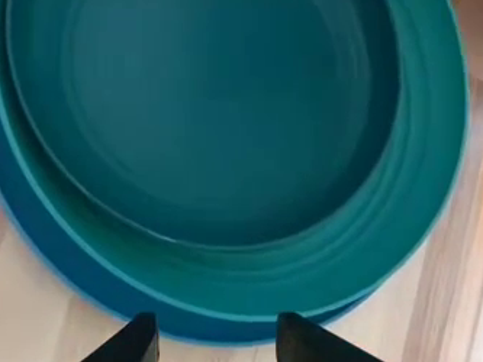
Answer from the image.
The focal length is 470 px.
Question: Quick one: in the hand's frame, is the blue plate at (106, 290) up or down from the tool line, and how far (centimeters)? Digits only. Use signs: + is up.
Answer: -4.1

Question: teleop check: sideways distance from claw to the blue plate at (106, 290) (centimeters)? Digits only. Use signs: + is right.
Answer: -4.6

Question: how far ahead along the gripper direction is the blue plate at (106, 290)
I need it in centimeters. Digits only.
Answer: 10.7

